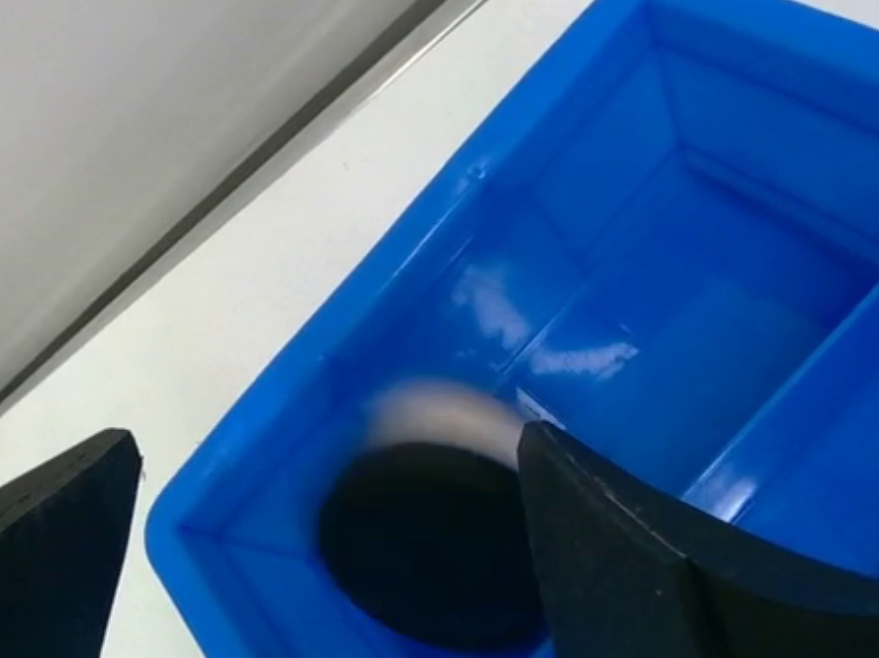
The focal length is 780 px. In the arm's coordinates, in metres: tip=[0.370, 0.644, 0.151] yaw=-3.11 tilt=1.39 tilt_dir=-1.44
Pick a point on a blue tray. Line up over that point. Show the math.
Blue tray: at (698, 247)
Spot straight below the gripper: (440, 516)
Offset right in the image: about 0.074 m
Offset up in the image: about 0.084 m
Image right, in the arm's axes = (cos(yaw), sin(yaw)) = (cos(-3.11), sin(-3.11)) = (-1.000, -0.032)
Image up, in the arm's axes = (-sin(yaw), cos(yaw)) = (0.032, -1.000)
Move = offset right * image right + offset up * image up = 0.074 * (-1.000, -0.032) + 0.084 * (0.032, -1.000) = (-0.071, -0.086) m
Target = tip + move = (0.370, 0.644) + (-0.071, -0.086) = (0.299, 0.558) m
Length of the move = sqrt((-0.071)^2 + (-0.086)^2) = 0.112 m
Lined up before the move (within 0.02 m)? 0.112 >= 0.02, so no
